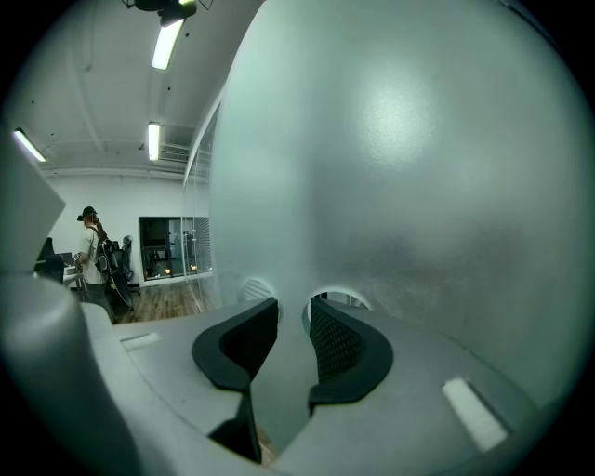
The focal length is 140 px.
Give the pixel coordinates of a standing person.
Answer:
(88, 246)

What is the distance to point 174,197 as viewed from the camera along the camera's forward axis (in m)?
2.827

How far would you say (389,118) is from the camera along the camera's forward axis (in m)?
0.164
